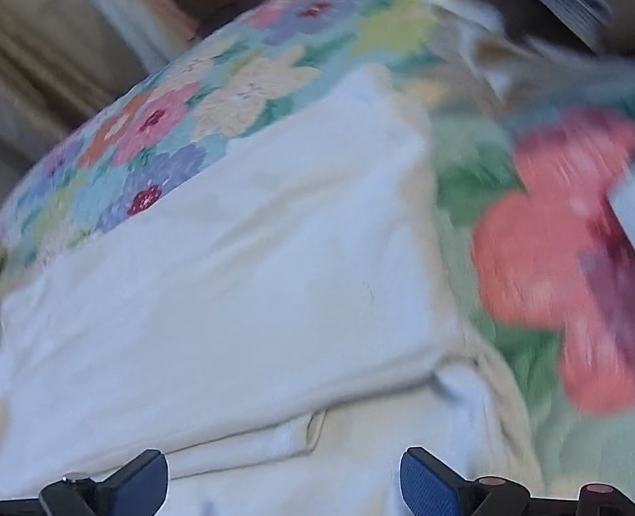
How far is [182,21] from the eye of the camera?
101.8 centimetres

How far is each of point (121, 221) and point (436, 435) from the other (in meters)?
0.403

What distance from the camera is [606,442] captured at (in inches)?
5.83

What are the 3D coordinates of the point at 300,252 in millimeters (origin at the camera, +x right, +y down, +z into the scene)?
(-10, -4, 291)

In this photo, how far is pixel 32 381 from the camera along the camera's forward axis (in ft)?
1.215

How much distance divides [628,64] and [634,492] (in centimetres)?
20.5

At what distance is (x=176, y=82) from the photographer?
696 millimetres

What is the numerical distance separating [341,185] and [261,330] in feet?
0.329

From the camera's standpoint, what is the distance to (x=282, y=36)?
57.7cm

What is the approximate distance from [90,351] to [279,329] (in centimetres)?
17.6

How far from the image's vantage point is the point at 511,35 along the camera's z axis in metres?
0.239

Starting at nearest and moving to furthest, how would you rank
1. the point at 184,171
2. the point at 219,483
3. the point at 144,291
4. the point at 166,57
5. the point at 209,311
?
the point at 219,483 < the point at 209,311 < the point at 144,291 < the point at 184,171 < the point at 166,57

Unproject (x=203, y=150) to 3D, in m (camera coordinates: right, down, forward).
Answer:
(-0.110, -0.109, 0.473)

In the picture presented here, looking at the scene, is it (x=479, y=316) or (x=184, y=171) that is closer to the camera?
(x=479, y=316)

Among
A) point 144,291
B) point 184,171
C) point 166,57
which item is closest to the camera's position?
point 144,291

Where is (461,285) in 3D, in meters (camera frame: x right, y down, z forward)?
(0.067, 0.011, 0.224)

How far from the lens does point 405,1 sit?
0.461 metres

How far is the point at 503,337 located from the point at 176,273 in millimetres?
231

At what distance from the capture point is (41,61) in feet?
4.293

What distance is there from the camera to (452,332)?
19.9 centimetres

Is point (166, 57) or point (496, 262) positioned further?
point (166, 57)

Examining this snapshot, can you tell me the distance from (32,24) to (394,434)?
173.2cm

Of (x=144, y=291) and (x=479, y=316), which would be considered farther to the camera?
(x=144, y=291)
